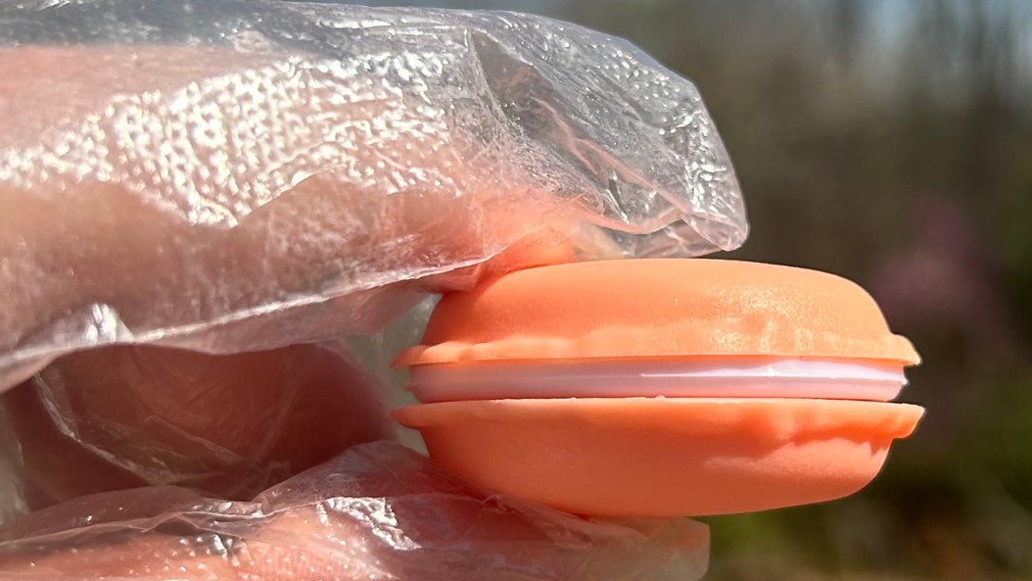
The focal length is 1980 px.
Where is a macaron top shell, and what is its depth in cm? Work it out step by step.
Position in the image: (659, 314)
Opposite edges: (430, 318), (880, 314)
Span in the image = √((880 - 430)² + (318 - 314)²) = 450 px
Actual span ≈ 3.6 cm
Depth = focal length × actual span / span in the image = 1980 × 3.6 / 450 = 15.8 cm
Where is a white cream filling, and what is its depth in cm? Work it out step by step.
Position in the image: (657, 380)
Opposite edges: (410, 380), (903, 380)
Span in the image = 903 - 410 = 493 px
Actual span ≈ 3.9 cm
Depth = focal length × actual span / span in the image = 1980 × 3.9 / 493 = 15.7 cm
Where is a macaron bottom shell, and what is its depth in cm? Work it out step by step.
Position in the image: (661, 449)
Opposite edges: (394, 415), (903, 436)
Span in the image = √((903 - 394)² + (436 - 415)²) = 509 px
Actual span ≈ 4.1 cm
Depth = focal length × actual span / span in the image = 1980 × 4.1 / 509 = 15.9 cm
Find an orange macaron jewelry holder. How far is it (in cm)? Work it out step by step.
Position in the image: (661, 387)
Opposite edges: (410, 387), (899, 387)
Span in the image = 899 - 410 = 489 px
Actual span ≈ 3.9 cm
Depth = focal length × actual span / span in the image = 1980 × 3.9 / 489 = 15.8 cm
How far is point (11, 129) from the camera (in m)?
0.148
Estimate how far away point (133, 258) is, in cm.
15.1
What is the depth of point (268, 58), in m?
0.158
